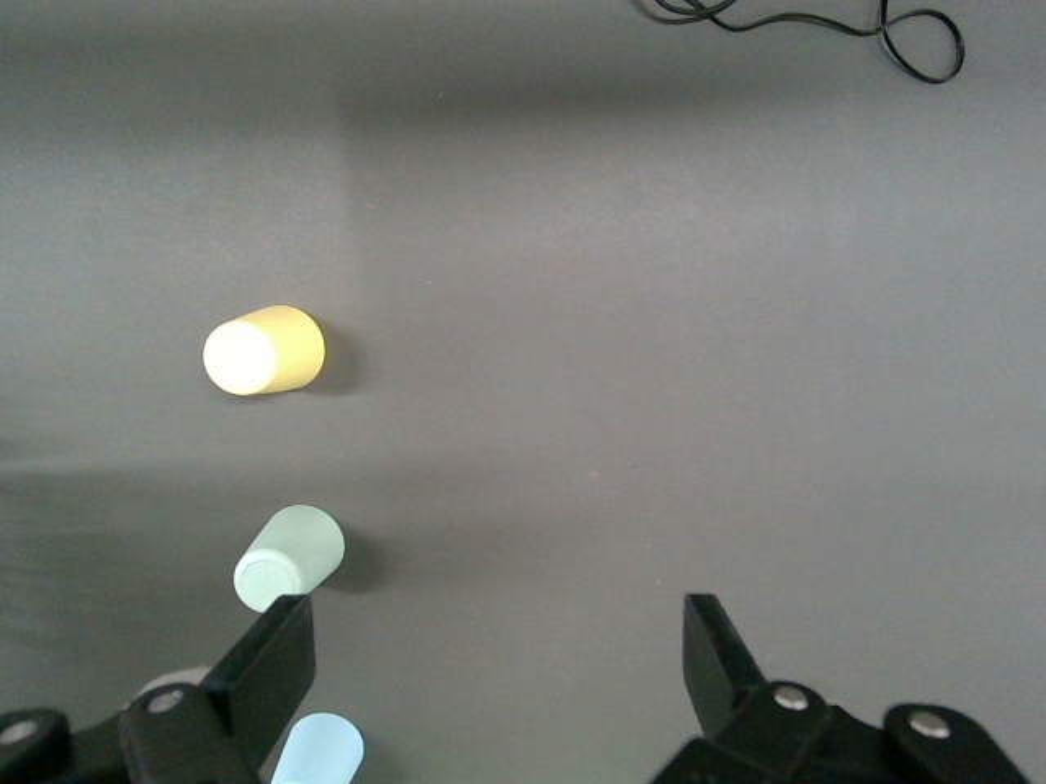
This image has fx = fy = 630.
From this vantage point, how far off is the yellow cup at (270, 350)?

Estimated at 0.481m.

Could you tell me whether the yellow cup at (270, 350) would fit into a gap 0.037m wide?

nope

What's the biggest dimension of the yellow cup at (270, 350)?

Somewhere around 0.103m.

